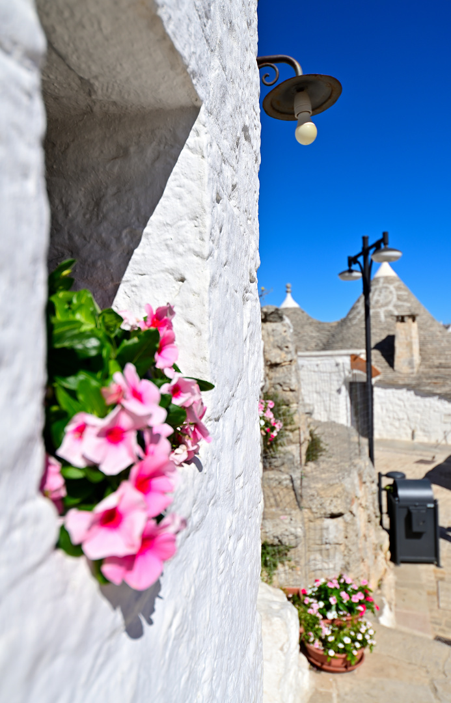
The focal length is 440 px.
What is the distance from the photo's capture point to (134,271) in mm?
1271

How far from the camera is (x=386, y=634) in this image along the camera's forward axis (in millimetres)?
4219

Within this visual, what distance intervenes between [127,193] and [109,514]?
948 mm

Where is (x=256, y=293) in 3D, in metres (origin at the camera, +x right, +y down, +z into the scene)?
(0.15, -0.27, 2.11)

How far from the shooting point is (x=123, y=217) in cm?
128

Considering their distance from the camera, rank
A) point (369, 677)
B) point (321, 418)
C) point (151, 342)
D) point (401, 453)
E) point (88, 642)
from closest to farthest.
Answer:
point (88, 642), point (151, 342), point (369, 677), point (321, 418), point (401, 453)

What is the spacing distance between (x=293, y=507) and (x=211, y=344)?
383 cm

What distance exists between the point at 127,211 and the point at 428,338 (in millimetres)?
19779

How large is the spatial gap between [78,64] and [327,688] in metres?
4.25

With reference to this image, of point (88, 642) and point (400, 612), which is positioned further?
point (400, 612)

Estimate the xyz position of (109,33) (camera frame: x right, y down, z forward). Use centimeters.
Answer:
(-24, -66, 92)

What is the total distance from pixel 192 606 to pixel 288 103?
2.79 meters

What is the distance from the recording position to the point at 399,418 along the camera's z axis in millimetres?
17266

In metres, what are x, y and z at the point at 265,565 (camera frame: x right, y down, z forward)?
(0.40, 2.15, 4.46)

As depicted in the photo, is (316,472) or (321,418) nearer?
(316,472)

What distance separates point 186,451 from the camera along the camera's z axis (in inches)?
43.1

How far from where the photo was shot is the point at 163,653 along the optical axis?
35.6 inches

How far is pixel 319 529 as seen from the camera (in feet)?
15.7

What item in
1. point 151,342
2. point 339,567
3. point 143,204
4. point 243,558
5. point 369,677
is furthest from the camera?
point 339,567

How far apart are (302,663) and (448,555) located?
429cm

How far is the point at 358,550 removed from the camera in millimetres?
5078

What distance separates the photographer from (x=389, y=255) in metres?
6.65
